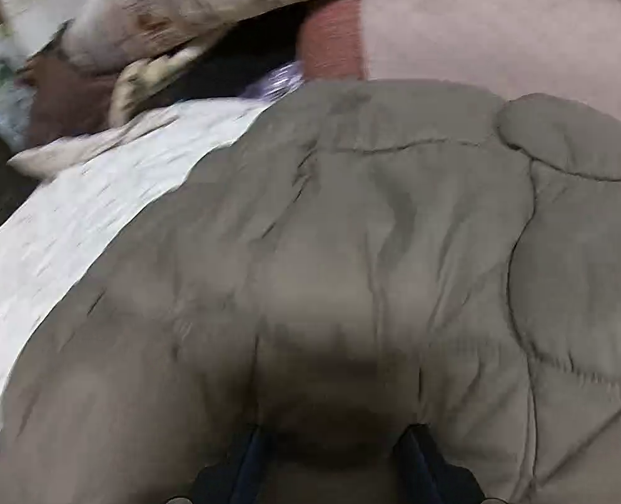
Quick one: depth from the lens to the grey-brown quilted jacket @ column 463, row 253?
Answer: 14.2cm
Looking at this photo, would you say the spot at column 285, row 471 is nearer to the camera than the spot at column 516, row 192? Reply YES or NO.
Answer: YES
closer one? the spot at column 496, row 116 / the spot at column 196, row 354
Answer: The spot at column 196, row 354
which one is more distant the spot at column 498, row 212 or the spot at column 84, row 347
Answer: The spot at column 498, row 212
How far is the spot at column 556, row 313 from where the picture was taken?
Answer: 11.4cm
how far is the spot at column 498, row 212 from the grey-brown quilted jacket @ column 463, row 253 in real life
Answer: 3.1cm
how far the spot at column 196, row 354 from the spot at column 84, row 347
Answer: 5.1cm
